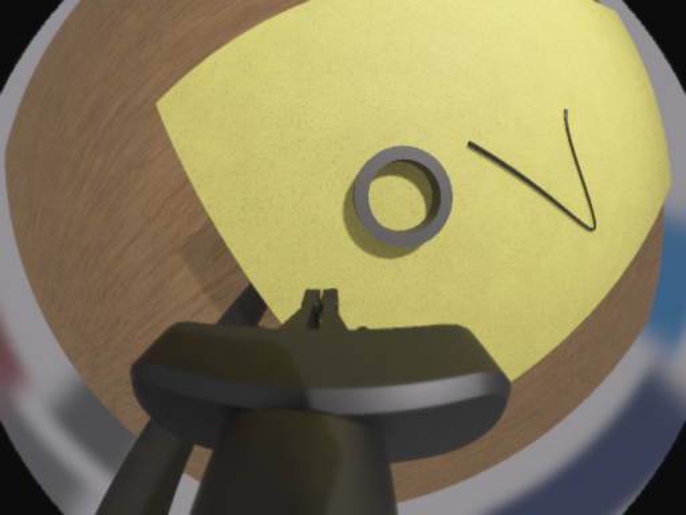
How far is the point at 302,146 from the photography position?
22.8 centimetres

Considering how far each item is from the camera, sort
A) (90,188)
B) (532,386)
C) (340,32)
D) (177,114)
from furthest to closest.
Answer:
(532,386), (90,188), (177,114), (340,32)

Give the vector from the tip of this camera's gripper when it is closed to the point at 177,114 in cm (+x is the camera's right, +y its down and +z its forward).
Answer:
(-19.7, -20.3, 8.0)

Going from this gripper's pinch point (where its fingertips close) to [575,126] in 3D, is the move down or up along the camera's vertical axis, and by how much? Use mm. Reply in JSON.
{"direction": "up", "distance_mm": 239}

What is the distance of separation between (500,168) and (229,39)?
1412mm

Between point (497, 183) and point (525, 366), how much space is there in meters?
0.368

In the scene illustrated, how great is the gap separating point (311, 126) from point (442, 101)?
0.154 meters

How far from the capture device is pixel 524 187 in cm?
24.1

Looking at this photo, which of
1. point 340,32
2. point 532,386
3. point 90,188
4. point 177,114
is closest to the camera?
point 340,32

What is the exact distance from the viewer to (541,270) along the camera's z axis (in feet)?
0.904

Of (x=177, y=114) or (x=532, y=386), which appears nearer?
(x=177, y=114)

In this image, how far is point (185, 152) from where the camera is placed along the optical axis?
0.222 m

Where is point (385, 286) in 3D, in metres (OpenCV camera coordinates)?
(0.050, 0.034, 0.275)

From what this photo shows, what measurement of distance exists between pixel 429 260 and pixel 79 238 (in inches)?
92.42

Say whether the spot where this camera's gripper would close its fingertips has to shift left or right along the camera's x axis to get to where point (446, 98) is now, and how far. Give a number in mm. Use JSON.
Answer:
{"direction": "right", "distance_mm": 132}

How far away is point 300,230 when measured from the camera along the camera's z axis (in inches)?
10.00

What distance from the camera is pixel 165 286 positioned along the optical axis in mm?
1145

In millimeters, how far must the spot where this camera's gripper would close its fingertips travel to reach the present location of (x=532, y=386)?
2630

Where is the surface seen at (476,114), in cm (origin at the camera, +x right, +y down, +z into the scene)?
(16.1, -17.2, 21.6)

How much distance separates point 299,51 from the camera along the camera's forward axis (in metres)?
0.193

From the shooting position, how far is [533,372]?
4.761 ft

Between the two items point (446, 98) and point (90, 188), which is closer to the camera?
point (446, 98)

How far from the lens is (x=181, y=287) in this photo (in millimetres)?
1148

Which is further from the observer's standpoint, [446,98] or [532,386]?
[532,386]

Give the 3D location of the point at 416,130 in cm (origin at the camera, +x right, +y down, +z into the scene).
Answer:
(8.0, -13.9, 22.4)

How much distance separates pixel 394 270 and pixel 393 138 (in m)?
0.148

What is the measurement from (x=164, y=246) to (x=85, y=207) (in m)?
0.968
